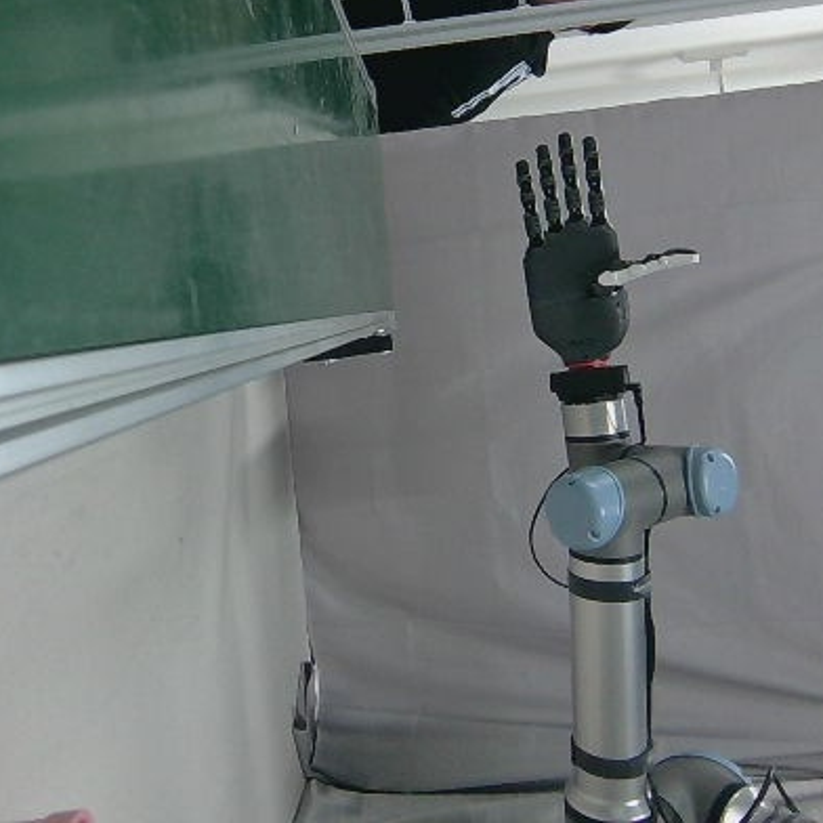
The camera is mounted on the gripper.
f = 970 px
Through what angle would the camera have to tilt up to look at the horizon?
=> ~3 deg
